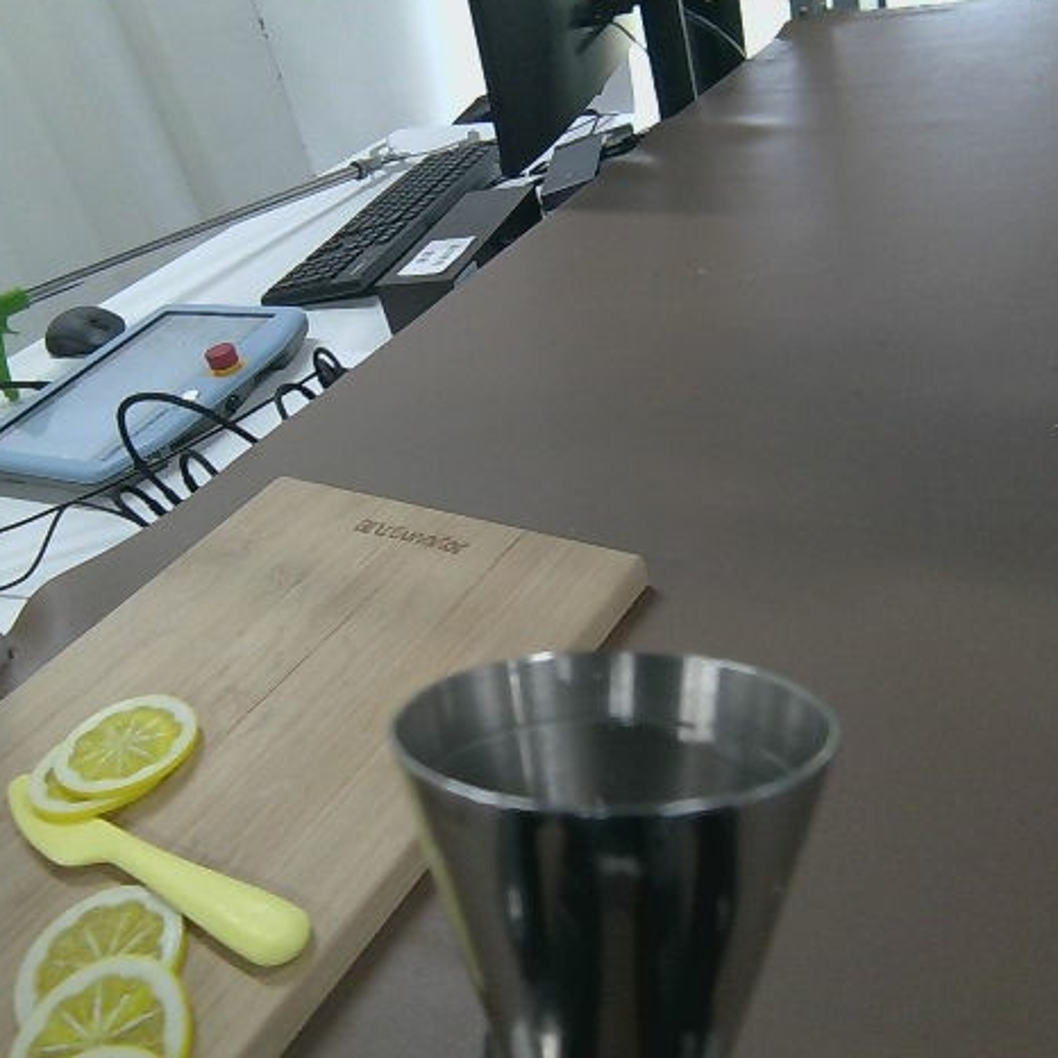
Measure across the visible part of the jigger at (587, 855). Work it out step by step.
True size ≈ 4.1 cm
Edge pixels: (425, 855), (798, 855)
Size in pixels = 798 - 425 = 373 px
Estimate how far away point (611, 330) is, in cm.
69.4
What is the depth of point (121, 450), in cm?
88.5
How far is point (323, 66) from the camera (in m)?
2.30
